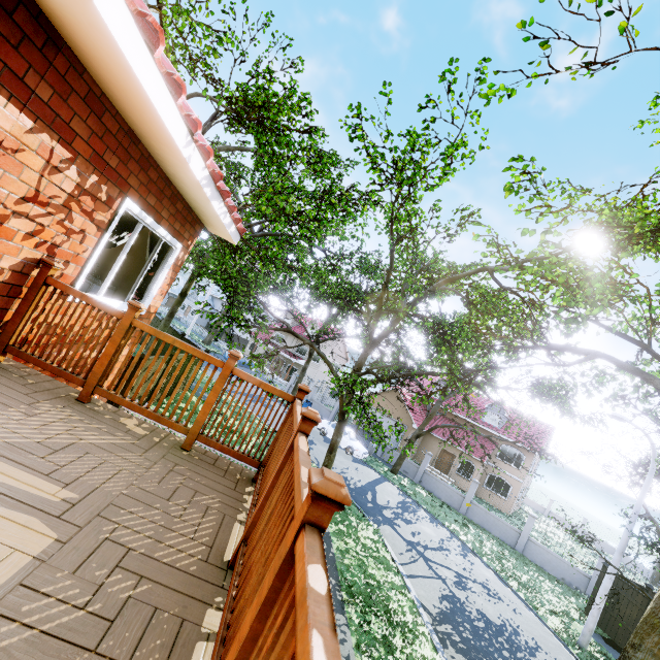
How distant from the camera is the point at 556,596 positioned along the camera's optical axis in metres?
16.5

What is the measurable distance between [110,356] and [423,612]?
1180 centimetres

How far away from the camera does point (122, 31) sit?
219cm

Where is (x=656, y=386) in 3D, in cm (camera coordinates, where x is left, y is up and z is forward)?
(-666, -115, 673)

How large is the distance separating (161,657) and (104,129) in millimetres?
4089

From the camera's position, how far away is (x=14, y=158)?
2570mm

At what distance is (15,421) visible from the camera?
2463 mm

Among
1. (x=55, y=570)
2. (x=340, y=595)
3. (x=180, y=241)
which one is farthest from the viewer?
(x=340, y=595)

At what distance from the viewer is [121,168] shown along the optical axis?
367cm

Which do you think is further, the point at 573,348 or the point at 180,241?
the point at 573,348

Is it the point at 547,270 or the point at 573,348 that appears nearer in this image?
the point at 547,270

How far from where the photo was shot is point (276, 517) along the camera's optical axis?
62.9 inches

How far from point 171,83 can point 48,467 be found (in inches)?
129

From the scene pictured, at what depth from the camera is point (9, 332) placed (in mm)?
3174

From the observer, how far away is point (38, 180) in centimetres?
284

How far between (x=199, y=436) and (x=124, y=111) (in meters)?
3.27

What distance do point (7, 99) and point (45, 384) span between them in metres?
2.39

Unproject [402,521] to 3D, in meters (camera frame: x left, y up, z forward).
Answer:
(-3.61, -9.50, 16.39)

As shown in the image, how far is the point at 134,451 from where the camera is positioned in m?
2.86

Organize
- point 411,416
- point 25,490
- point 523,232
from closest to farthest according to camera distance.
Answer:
1. point 25,490
2. point 523,232
3. point 411,416

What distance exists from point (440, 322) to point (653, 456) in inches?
395

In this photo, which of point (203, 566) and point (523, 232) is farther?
point (523, 232)

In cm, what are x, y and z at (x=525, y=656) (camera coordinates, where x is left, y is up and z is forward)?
(-611, -1021, 1032)
